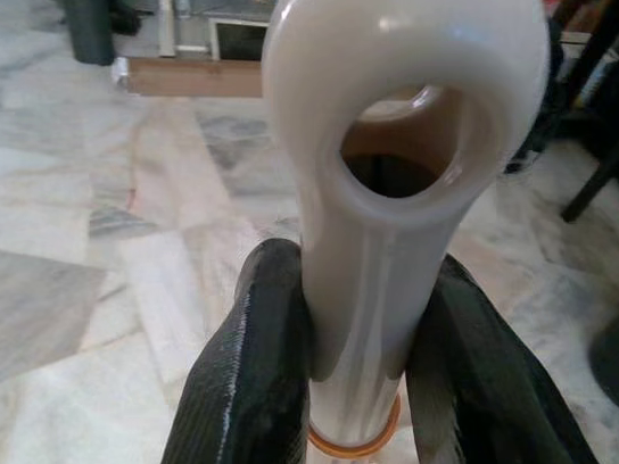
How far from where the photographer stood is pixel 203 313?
3.049 ft

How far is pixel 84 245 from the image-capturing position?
0.99 m

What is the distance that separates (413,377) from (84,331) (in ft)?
3.00

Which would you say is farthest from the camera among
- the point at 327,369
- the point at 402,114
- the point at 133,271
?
the point at 133,271

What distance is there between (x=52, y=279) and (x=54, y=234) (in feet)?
0.38

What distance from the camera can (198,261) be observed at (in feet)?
3.32

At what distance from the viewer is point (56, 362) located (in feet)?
2.71

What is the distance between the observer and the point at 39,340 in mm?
846

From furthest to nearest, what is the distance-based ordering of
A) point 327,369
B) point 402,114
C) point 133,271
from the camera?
point 133,271, point 327,369, point 402,114

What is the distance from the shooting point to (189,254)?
102.1 cm

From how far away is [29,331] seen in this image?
2.803 feet

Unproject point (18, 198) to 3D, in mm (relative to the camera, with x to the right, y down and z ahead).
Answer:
(-651, -75, 1050)

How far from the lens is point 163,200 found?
111.3cm

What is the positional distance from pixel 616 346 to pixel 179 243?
94.1 centimetres

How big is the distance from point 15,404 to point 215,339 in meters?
0.89

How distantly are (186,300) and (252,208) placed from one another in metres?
0.30

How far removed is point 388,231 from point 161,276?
38.16 inches

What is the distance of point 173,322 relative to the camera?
90.7cm

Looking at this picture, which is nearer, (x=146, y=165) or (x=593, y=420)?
(x=593, y=420)

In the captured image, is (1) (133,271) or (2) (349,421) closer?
(2) (349,421)

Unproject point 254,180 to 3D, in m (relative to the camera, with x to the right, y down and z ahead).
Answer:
(-0.142, -0.134, 1.213)

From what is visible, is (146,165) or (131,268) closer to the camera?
(131,268)

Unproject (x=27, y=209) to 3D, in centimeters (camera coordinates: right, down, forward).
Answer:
(-62.0, -4.9, 103.1)
